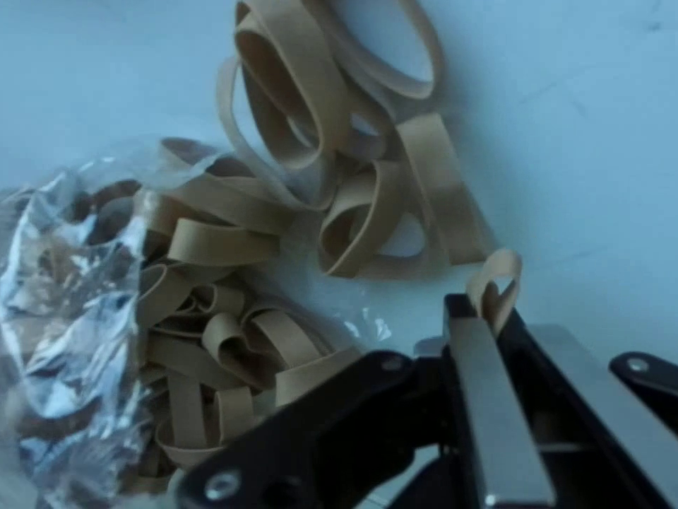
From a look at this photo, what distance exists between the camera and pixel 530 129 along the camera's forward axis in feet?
0.503

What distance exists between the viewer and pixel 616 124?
0.473 feet

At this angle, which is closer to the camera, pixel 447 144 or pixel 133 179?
pixel 447 144

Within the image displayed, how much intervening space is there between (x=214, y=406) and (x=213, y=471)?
156mm

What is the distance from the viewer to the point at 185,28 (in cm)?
17.4

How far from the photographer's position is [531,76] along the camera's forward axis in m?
0.144

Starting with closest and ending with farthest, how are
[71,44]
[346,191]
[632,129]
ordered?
1. [632,129]
2. [346,191]
3. [71,44]

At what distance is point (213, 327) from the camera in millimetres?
214

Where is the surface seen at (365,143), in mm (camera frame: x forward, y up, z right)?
(166, 35, 9)

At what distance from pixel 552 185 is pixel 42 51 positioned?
189 mm

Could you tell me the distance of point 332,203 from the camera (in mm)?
180

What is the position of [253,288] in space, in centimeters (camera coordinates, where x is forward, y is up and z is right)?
(22.6, -1.4, -3.6)

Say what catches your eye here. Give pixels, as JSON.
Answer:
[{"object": "clear plastic bag", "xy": [75, 297]}, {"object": "small tan rubber band", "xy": [508, 264]}]

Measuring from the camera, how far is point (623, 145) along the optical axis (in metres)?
0.147

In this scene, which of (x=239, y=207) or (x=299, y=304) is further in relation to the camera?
(x=299, y=304)

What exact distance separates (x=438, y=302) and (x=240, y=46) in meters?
0.115

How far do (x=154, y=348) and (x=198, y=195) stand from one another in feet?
0.259

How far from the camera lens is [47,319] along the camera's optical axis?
0.188m
